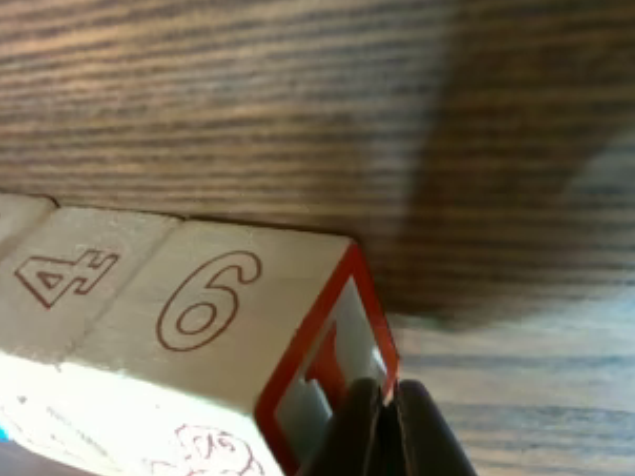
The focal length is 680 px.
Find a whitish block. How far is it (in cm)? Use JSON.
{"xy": [234, 338], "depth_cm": 8.4}
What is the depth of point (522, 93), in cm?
7.2
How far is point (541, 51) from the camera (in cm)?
6.9
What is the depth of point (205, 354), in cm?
8.2
